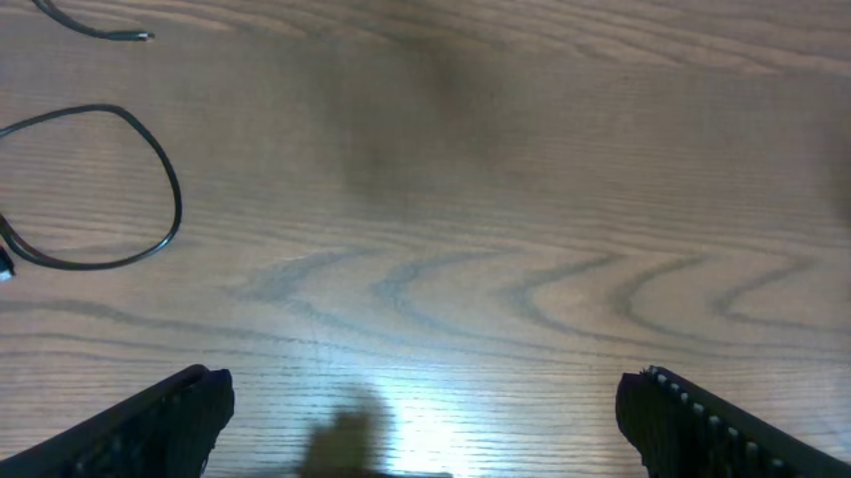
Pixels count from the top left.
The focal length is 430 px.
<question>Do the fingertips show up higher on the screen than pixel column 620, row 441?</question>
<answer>yes</answer>
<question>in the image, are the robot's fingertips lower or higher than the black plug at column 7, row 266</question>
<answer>lower</answer>
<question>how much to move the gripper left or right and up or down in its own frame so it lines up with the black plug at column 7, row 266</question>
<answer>32.4 centimetres to the left; 9.1 centimetres down</answer>
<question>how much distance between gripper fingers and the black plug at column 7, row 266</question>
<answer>39.9 centimetres</answer>
